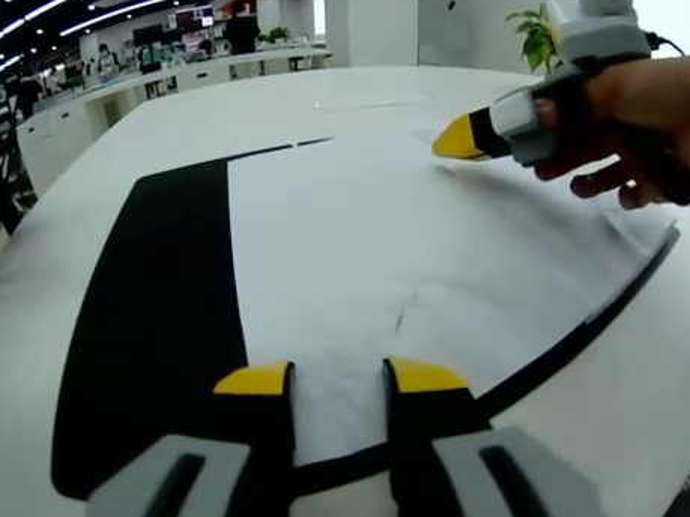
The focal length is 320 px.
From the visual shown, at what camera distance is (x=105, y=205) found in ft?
0.818

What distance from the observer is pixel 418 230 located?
0.194 m

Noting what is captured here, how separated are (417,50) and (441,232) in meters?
3.172

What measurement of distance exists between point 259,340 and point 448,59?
3638 millimetres

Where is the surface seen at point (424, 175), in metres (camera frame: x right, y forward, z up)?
(0.066, 0.249, 0.068)

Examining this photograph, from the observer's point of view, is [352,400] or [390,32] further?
[390,32]

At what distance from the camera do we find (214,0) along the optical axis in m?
4.580

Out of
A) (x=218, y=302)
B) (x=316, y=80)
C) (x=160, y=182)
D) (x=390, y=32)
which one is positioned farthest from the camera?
(x=390, y=32)

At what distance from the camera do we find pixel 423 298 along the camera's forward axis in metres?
0.152

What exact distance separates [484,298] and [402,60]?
3107mm

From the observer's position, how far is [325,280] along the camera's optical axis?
6.56 inches

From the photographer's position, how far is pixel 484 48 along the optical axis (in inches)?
92.72

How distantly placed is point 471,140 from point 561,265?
10.5 cm

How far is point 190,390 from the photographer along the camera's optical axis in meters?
0.119

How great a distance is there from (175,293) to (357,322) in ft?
0.342

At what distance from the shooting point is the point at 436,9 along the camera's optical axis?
2.564 meters

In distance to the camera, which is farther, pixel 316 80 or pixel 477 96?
pixel 316 80

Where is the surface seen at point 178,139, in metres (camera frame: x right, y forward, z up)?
(-0.245, 0.392, 0.168)

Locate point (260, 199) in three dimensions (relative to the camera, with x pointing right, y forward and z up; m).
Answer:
(-0.066, 0.239, 0.046)

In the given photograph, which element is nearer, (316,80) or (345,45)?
(316,80)

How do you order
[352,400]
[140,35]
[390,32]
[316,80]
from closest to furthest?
[352,400] → [316,80] → [390,32] → [140,35]

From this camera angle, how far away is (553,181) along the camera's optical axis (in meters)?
0.234

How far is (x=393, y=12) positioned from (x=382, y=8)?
0.394 ft
